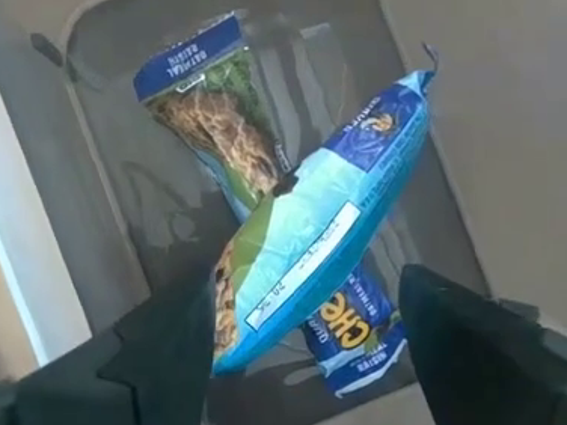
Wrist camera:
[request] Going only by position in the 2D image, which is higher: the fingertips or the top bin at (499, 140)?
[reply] The top bin at (499, 140)
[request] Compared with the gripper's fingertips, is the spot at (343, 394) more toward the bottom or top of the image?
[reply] Bottom
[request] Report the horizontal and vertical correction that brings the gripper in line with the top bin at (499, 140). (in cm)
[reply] 7.1 centimetres right and 2.2 centimetres up
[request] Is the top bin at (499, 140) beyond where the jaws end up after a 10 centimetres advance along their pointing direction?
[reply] No
